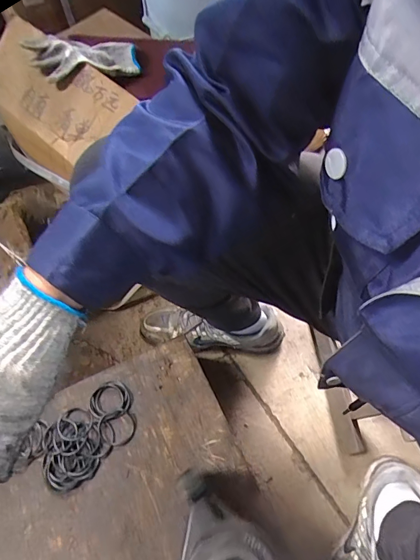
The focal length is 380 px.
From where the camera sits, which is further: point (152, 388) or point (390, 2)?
point (152, 388)

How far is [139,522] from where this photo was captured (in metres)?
0.53

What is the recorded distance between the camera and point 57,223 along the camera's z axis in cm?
24.9

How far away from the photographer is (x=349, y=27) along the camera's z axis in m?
0.20

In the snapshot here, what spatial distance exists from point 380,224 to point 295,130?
12.1 cm

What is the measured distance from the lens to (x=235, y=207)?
28.8 centimetres

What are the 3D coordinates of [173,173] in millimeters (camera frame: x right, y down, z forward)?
(-24, -71, 256)

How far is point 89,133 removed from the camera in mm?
624

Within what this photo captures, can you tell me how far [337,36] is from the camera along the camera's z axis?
0.680ft

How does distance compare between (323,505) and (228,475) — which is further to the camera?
(323,505)

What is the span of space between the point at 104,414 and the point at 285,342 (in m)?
0.37

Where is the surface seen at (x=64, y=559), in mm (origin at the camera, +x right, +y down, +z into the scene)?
(-192, 369, 505)

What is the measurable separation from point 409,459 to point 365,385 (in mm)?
450

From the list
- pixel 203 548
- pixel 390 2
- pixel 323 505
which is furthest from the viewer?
pixel 323 505

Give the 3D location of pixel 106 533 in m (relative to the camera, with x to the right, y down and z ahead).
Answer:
(-0.141, 0.344, 0.519)

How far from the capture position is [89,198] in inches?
9.68

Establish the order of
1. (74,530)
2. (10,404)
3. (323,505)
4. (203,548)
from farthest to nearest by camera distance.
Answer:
(323,505), (74,530), (203,548), (10,404)

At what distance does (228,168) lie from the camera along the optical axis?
27.3 cm

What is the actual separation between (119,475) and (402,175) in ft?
1.77

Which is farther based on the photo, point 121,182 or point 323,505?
point 323,505

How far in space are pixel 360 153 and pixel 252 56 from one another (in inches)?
4.16

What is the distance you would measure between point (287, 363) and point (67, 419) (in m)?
0.40

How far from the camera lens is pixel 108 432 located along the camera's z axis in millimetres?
566
